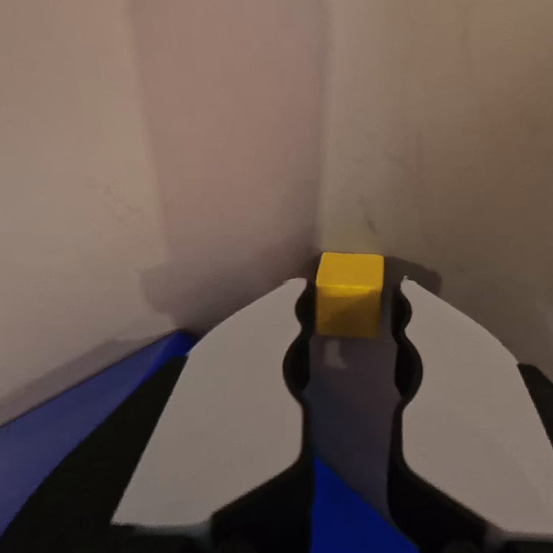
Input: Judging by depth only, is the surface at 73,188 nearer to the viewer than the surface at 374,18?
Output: no
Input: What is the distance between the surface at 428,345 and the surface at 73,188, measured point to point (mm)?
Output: 121mm
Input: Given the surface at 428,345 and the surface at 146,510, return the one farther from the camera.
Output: the surface at 428,345
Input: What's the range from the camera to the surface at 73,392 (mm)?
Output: 200mm
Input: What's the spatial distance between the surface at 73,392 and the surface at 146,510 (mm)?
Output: 149mm
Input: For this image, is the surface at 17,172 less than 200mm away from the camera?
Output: yes
